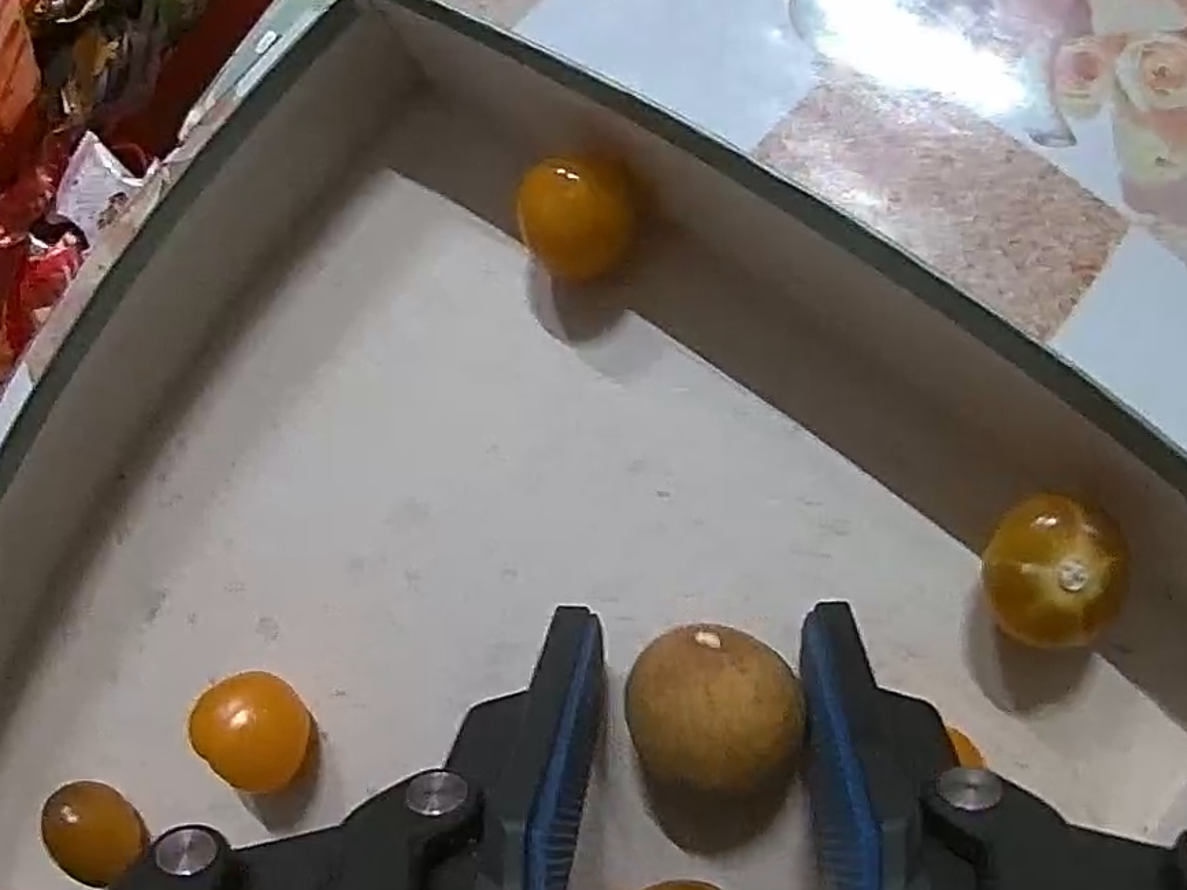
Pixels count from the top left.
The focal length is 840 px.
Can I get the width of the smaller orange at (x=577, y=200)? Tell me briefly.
Looks like 21 millimeters.
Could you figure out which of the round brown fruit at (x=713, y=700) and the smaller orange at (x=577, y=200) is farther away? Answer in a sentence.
The smaller orange, it's more distant.
